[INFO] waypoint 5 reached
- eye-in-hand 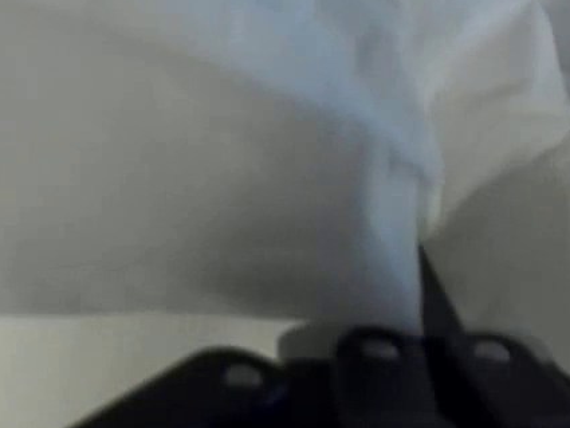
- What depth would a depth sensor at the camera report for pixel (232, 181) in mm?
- About 137 mm.
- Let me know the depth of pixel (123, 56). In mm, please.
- Depth: 133 mm.
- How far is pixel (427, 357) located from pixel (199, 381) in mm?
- Approximately 32 mm.
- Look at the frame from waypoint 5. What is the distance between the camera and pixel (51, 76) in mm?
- Looks like 134 mm.
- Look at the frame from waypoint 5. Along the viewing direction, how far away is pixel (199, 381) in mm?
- Depth: 118 mm.
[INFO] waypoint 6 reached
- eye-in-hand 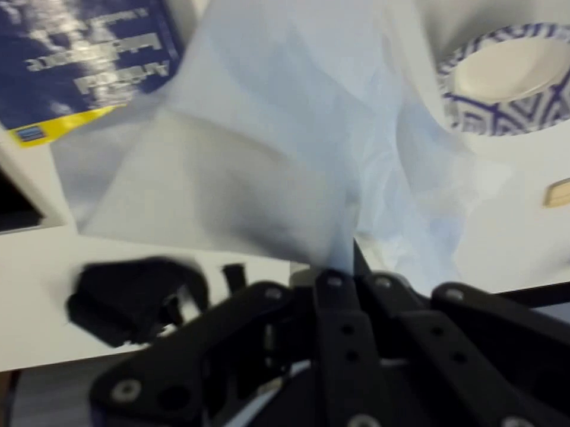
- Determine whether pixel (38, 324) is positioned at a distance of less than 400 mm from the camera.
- no
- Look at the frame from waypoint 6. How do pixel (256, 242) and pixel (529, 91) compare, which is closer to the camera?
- Pixel (256, 242).
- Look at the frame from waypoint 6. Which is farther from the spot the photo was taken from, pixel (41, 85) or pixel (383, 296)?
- Pixel (41, 85), I'd say.
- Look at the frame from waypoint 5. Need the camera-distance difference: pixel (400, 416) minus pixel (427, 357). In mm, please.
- Approximately -24 mm.
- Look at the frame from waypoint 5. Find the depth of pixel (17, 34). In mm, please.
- Close to 134 mm.
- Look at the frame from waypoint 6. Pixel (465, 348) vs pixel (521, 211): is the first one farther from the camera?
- no
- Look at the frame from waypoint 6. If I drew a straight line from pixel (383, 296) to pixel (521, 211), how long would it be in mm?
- Looks like 726 mm.
